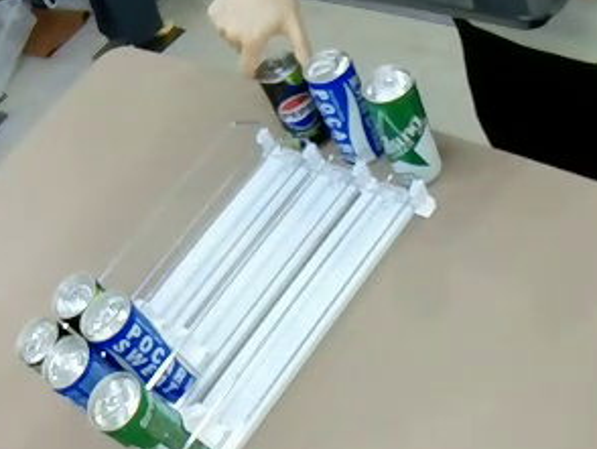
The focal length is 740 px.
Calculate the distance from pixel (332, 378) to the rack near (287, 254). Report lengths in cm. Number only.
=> 15.9
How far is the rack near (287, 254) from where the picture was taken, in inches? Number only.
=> 30.7
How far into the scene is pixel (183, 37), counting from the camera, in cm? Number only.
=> 288.0
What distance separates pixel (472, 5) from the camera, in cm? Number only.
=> 67.7
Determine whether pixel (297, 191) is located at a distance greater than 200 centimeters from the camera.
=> no
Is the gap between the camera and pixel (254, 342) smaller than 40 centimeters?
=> no
